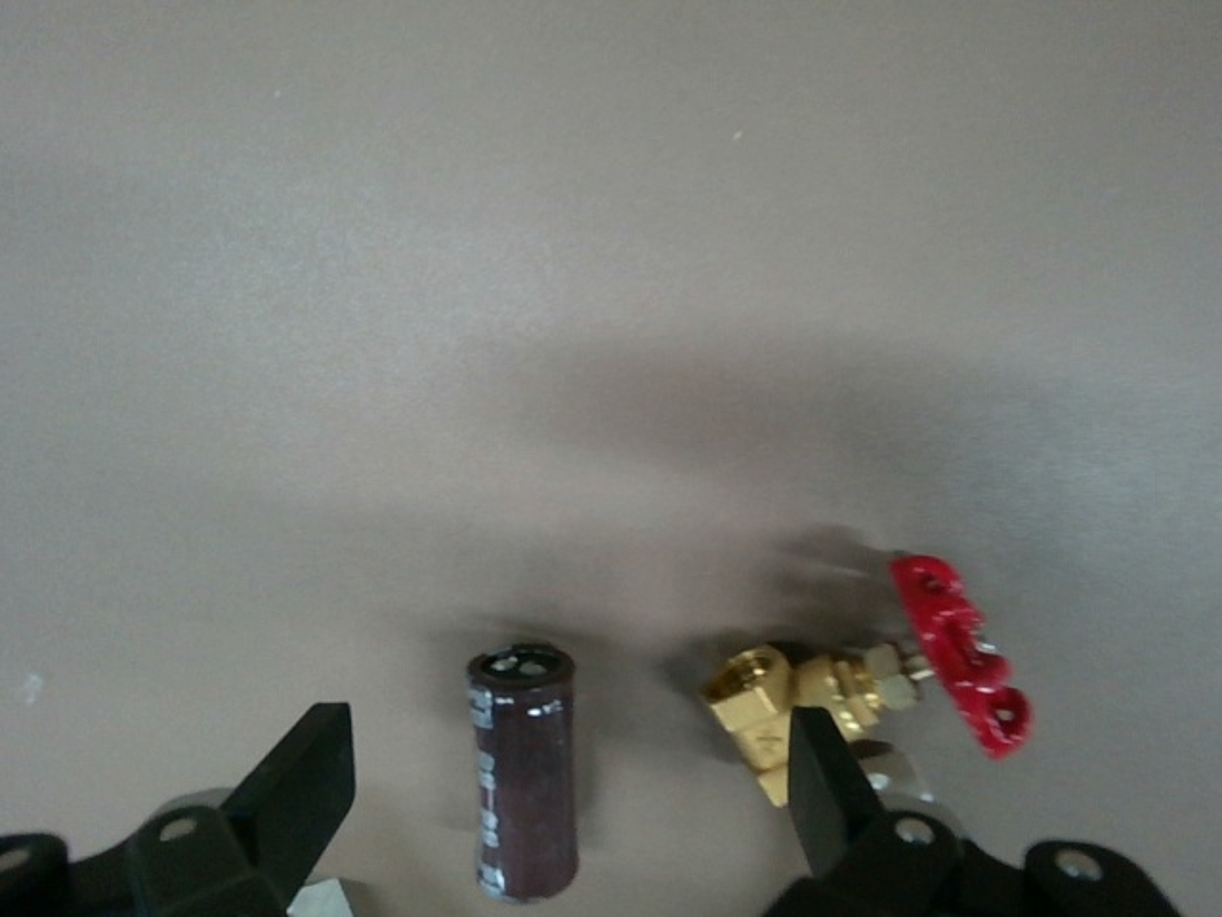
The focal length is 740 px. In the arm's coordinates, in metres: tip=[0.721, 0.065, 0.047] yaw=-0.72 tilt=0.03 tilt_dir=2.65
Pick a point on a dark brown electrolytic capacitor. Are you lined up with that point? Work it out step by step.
Dark brown electrolytic capacitor: pixel (520, 686)
Spot straight below the gripper: (587, 665)
Error right in the image ≈ -0.015 m
Error up in the image ≈ 0.004 m
Image right, in the arm's axes = (cos(yaw), sin(yaw)) = (cos(-0.72), sin(-0.72)) = (0.752, -0.659)
Image up, in the arm's axes = (-sin(yaw), cos(yaw)) = (0.659, 0.752)
Move = error right × image right + error up × image up = -0.015 × (0.752, -0.659) + 0.004 × (0.659, 0.752) = (-0.009, 0.013) m
Target = tip + move = (0.721, 0.065) + (-0.009, 0.013) = (0.712, 0.078) m
Length of the move = √((-0.009)² + 0.013²) = 0.016 m
Lined up (within 0.02 m)? 0.016 < 0.02, so yes
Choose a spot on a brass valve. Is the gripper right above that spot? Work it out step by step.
Brass valve: pixel (753, 696)
Spot straight below the gripper: (587, 665)
Error right in the image ≈ 0.045 m
Error up in the image ≈ 0.001 m
Image right, in the arm's axes = (cos(yaw), sin(yaw)) = (cos(-0.72), sin(-0.72)) = (0.752, -0.659)
Image up, in the arm's axes = (-sin(yaw), cos(yaw)) = (0.659, 0.752)
Move = error right × image right + error up × image up = 0.045 × (0.752, -0.659) + 0.001 × (0.659, 0.752) = (0.034, -0.029) m
Target = tip + move = (0.721, 0.065) + (0.034, -0.029) = (0.755, 0.036) m
Length of the move = √(0.034² + (-0.029)²) = 0.045 m
Lined up (within 0.02 m)? 0.045 ≥ 0.02, so no
